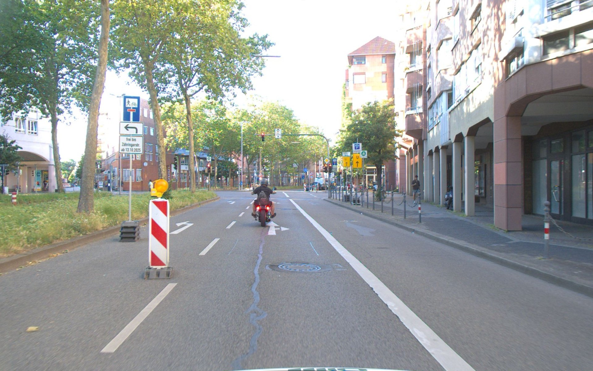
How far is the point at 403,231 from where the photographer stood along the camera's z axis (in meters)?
16.8

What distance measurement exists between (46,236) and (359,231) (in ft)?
31.0

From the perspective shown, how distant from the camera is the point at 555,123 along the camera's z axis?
15.5m

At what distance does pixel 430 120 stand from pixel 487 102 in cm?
1819

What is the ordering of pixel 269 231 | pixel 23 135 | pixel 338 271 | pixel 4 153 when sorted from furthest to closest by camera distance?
pixel 23 135
pixel 4 153
pixel 269 231
pixel 338 271

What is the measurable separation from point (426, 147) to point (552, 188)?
16.9 m

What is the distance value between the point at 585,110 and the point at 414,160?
31.6m

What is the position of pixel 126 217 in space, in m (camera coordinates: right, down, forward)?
(-6.03, 1.16, 17.22)

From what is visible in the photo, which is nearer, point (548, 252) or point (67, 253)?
point (548, 252)

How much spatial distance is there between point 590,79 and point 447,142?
14.2m

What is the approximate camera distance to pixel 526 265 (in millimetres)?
9189

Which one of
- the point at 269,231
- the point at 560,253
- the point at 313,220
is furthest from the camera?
the point at 313,220

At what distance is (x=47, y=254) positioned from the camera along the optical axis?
32.2 ft

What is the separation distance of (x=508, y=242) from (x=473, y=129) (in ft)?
28.3

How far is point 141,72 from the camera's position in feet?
85.3

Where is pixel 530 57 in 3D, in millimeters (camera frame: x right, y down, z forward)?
(5566, -2874, 12093)

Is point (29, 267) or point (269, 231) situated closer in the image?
point (29, 267)

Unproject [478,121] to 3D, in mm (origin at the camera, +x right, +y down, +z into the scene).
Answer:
(6490, -2126, 18289)

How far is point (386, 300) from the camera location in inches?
264

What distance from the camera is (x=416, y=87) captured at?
3595 cm

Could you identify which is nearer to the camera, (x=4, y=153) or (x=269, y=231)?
(x=269, y=231)

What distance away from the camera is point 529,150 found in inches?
816

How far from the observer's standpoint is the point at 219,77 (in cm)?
3814
